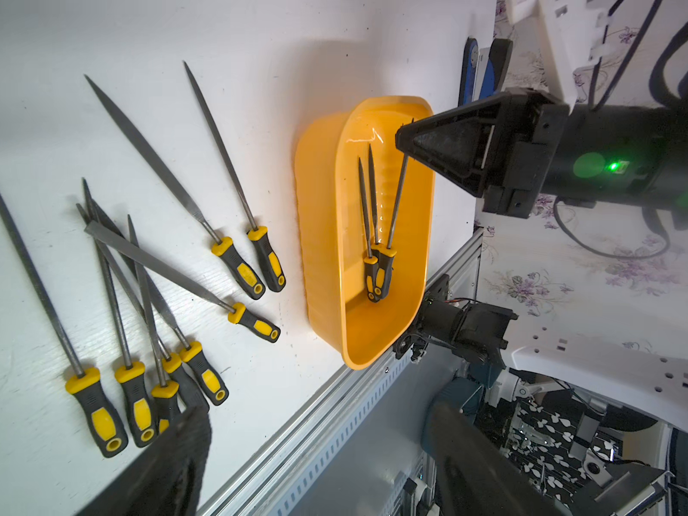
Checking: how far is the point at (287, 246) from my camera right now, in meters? 0.278
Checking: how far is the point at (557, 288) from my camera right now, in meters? 0.715
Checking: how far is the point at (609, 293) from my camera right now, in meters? 0.654
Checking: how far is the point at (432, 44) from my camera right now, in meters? 0.394
